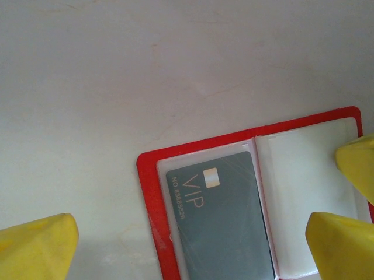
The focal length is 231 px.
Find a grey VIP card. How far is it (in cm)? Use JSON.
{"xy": [218, 216], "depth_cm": 14.7}
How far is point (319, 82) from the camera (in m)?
0.162
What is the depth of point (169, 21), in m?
0.143
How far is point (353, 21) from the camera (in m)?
0.167
